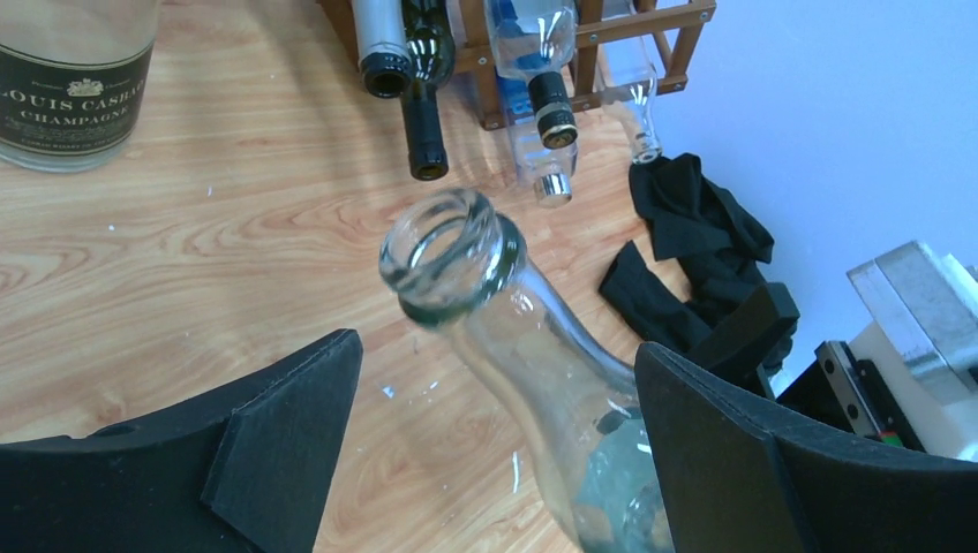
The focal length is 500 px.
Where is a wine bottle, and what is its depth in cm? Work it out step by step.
Position in the image: (382, 40)
Endpoints: (359, 50), (405, 45)
Span in pixels = √((405 − 359)² + (50 − 45)²) = 46 px
True span ≈ 2.5 cm
Depth = focal length × true span ÷ span in pixels = 500 × 2.5 ÷ 46 = 27.2 cm
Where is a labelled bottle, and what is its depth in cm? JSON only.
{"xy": [76, 43], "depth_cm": 21.3}
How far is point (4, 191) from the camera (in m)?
0.27
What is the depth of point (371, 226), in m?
0.42
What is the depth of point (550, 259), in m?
0.56
